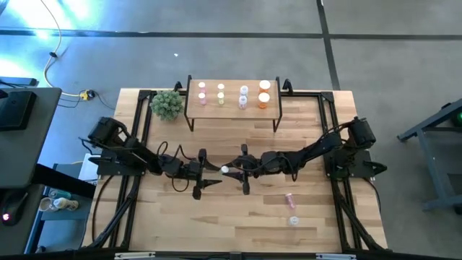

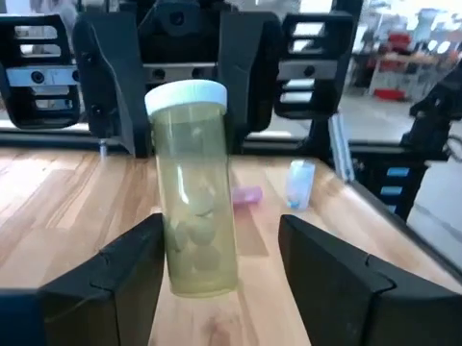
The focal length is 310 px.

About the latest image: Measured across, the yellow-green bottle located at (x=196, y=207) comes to 2.2 centimeters.
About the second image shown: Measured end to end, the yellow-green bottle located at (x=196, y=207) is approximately 6.6 centimeters.
